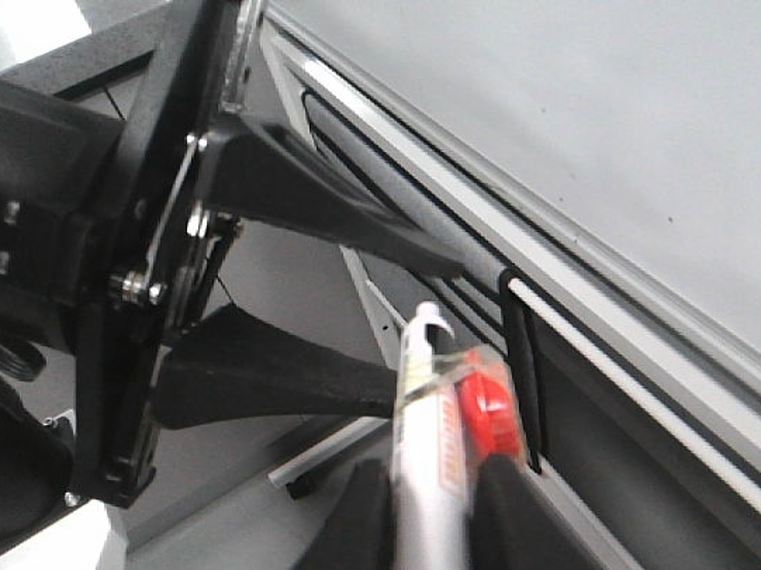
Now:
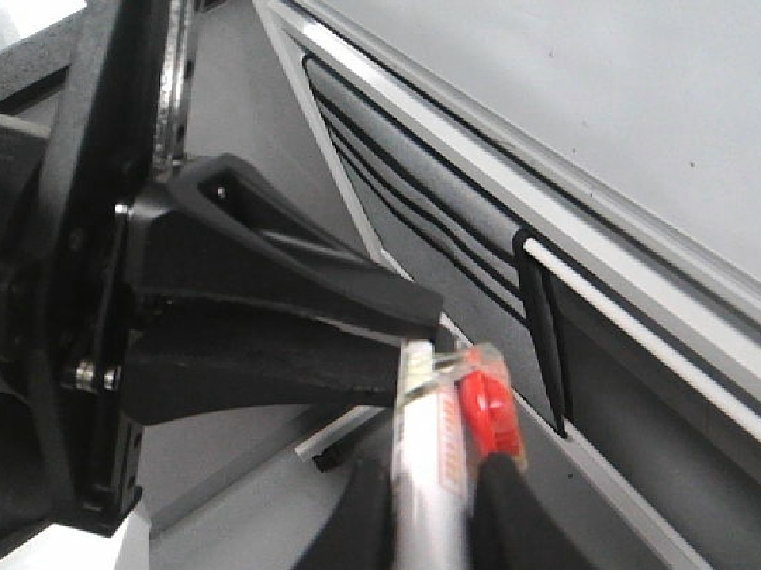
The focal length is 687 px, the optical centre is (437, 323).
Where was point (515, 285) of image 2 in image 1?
[498, 322]
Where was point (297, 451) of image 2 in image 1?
[270, 477]
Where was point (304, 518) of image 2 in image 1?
[274, 546]
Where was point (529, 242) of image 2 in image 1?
[514, 282]
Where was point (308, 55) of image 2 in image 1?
[308, 91]
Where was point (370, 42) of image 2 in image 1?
[369, 83]
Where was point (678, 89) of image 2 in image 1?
[657, 150]
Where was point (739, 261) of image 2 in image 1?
[709, 310]
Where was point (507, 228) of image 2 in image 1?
[493, 267]
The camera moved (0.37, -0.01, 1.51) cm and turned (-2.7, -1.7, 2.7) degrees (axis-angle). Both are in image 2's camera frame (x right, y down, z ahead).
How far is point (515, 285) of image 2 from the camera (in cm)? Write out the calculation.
In image 1: (498, 322)
Lens distortion: small
With the camera's turn undone = (498, 322) rotated by (2.7, 1.7, -2.7) degrees = (518, 286)
Parallax in x = 518 - 515 = 3 px, too small to triangulate
Estimated depth ≈ 56.2 cm
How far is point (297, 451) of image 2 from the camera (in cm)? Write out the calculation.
In image 1: (270, 477)
Lens distortion: small
With the camera's turn undone = (270, 477) rotated by (2.7, 1.7, -2.7) degrees = (299, 450)
Parallax in x = 299 - 297 = 2 px, too small to triangulate
Estimated depth ≈ 130.2 cm
